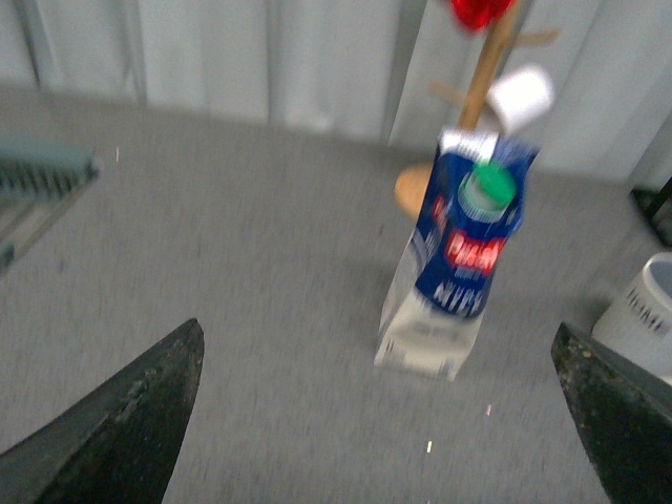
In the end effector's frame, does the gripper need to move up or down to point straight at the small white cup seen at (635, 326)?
Down.
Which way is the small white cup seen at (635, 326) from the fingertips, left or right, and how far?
Right 25.8 cm.
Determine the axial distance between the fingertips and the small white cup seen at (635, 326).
21.1 cm.
